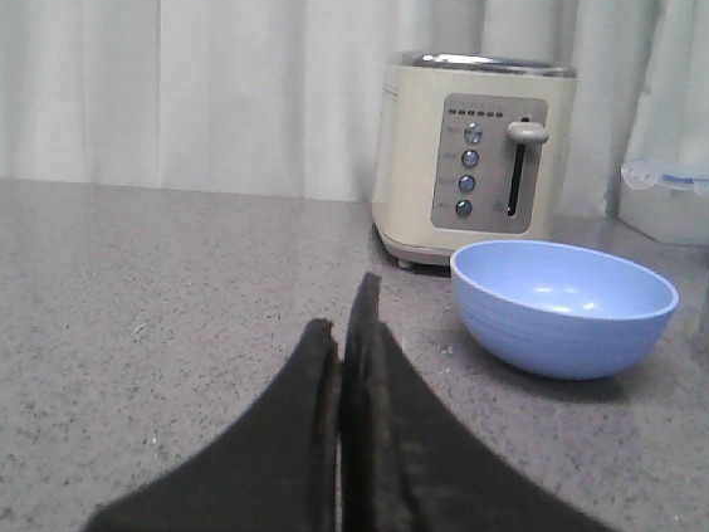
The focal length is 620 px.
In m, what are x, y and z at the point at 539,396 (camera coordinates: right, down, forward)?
(0.105, 0.074, 0.359)

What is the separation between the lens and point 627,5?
71.7 cm

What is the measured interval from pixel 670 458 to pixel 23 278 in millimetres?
439

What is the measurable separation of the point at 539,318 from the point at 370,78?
0.484 metres

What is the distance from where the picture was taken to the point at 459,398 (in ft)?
1.151

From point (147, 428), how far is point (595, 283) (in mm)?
302

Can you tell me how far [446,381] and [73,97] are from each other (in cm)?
59.3

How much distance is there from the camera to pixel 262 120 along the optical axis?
743mm

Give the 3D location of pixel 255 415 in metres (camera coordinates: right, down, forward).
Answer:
(-0.012, 0.019, 0.079)

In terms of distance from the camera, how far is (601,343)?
13.16 inches

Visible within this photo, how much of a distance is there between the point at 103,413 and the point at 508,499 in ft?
0.954

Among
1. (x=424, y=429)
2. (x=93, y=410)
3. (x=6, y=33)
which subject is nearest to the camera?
(x=424, y=429)

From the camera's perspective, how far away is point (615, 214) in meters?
0.789

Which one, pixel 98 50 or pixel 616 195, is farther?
pixel 616 195

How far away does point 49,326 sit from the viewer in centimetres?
39.8

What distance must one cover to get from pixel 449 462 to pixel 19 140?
31.86 inches

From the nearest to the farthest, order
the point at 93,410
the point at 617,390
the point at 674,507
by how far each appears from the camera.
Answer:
1. the point at 674,507
2. the point at 93,410
3. the point at 617,390

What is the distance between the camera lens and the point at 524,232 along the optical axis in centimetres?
51.7

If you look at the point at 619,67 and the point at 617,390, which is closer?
the point at 617,390

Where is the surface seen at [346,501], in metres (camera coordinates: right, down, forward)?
(-0.001, 0.035, 0.095)

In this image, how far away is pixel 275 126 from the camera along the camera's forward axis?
746mm

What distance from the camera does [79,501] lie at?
256 mm

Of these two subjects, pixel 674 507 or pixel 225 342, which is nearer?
pixel 674 507
